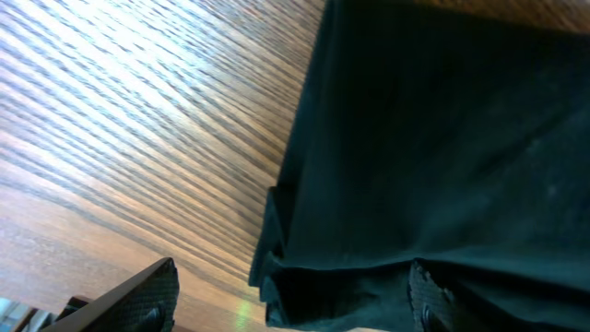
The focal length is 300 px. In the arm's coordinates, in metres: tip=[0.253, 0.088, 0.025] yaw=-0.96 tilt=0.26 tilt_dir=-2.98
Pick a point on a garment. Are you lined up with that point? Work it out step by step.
Garment: pixel (435, 175)
Where the gripper would land: (301, 214)
Error right in the image ≈ 0.044 m
Error up in the image ≈ 0.021 m
Image right, in the arm's axes = (cos(yaw), sin(yaw)) = (cos(-0.96), sin(-0.96)) = (0.574, -0.819)
Image up, in the arm's axes = (-sin(yaw), cos(yaw)) = (0.819, 0.574)
Move = error right × image right + error up × image up = 0.044 × (0.574, -0.819) + 0.021 × (0.819, 0.574) = (0.042, -0.024) m
New position = tip + move = (0.253, 0.088) + (0.042, -0.024) = (0.295, 0.064) m
Length of the move = √(0.042² + (-0.024)²) = 0.048 m
Lined up (within 0.02 m)? 0.048 ≥ 0.02, so no
